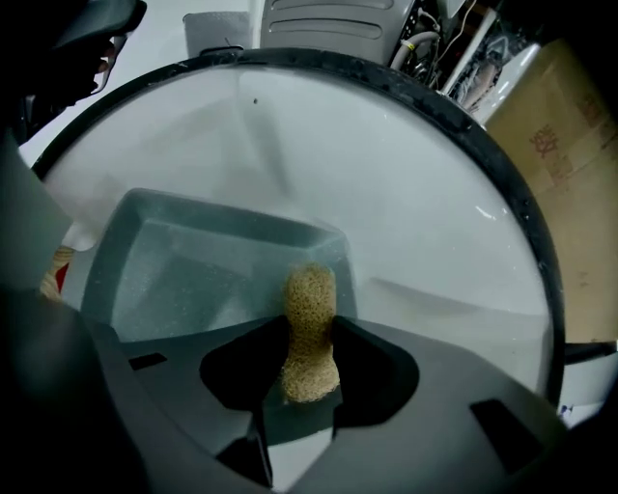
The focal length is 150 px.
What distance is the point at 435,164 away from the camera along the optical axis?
6.3cm

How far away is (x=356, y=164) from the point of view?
0.10m

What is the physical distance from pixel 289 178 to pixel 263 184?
0.03m

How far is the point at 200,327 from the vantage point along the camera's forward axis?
84 millimetres

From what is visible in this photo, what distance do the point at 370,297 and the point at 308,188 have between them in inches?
4.98

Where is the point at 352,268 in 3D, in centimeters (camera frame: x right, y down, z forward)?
(3.8, 2.1, 13.0)

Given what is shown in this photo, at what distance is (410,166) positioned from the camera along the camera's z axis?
7.5 centimetres

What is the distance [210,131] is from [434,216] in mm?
226

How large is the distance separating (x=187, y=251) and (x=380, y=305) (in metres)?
0.18

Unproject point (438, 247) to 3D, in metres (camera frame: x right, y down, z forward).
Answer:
(0.098, 0.001, 0.091)

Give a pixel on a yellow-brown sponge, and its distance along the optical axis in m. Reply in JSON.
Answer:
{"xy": [310, 288], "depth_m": 0.099}

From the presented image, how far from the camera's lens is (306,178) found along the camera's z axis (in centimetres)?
13.4

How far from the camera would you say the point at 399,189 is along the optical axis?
89 millimetres

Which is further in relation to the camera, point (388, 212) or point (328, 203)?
point (328, 203)

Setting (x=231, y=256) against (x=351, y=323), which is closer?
(x=351, y=323)

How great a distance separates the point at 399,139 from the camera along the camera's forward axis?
2.72 inches

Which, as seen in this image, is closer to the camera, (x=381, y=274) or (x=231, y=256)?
(x=231, y=256)

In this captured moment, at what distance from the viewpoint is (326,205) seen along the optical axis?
138mm
